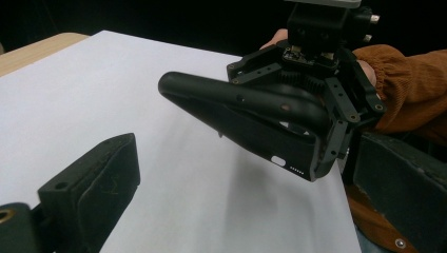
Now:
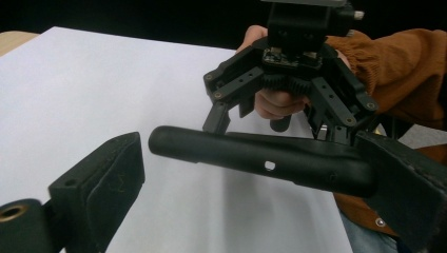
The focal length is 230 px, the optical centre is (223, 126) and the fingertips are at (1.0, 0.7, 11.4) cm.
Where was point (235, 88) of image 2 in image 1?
[252, 77]
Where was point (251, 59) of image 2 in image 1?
[273, 56]
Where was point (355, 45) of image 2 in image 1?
[385, 60]
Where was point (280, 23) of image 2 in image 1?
[300, 22]
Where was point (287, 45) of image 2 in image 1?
[305, 44]
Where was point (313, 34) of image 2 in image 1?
[329, 34]
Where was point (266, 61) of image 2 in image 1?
[285, 58]
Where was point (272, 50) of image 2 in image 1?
[292, 48]
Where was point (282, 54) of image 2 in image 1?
[300, 53]
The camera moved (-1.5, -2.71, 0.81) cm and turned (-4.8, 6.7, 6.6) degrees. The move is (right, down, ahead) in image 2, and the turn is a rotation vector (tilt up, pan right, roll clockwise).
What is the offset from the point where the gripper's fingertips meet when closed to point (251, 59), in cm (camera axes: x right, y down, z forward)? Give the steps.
In image 1: (273, 56)
Lens distortion: small
Without the rotation = (273, 56) rotated by (4.8, -6.7, -6.6) degrees = (237, 32)
Shift in y = 32 - 59 = -27 px
Pixels from centre = 32 - 126 = -94 px
Depth = (focal length × move down - pixels from centre × move ahead) / shift = (230 × (-2.71) - (-94) × 0.81) / (-27) = (-623.3 - (-76.14)) / (-27) = -547.16 / (-27) = 20.3 cm
Right of the camera = (x - centre x) × depth / focal length = (251 - 223) × 20.3 / 230 = 2.5 cm
Down from the camera = (y - centre y) × depth / focal length = (59 - 126) × 20.3 / 230 = -5.9 cm
Offset = (right, down, depth) - fingertips = (2.5, -5.9, 20.3) - (1.0, 0.7, 11.4) = (1.5, -6.6, 8.9) cm
Is that point where the fingertips would close? no
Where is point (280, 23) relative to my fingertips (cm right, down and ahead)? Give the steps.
In image 1: (300, 22)
Lens distortion: small
Without the rotation = (300, 22) rotated by (4.8, -6.7, -6.6) degrees = (260, -6)
Shift in y = -6 - 23 = -29 px
Pixels from centre = -6 - 126 = -132 px
Depth = (focal length × move down - pixels from centre × move ahead) / shift = (230 × (-2.71) - (-132) × 0.81) / (-29) = (-623.3 - (-106.92)) / (-29) = -516.38 / (-29) = 17.8 cm
Right of the camera = (x - centre x) × depth / focal length = (280 - 223) × 17.8 / 230 = 4.4 cm
Down from the camera = (y - centre y) × depth / focal length = (23 - 126) × 17.8 / 230 = -8.0 cm
Offset = (right, down, depth) - fingertips = (4.4, -8.0, 17.8) - (1.0, 0.7, 11.4) = (3.4, -8.7, 6.4) cm
Is that point where the fingertips would close? no
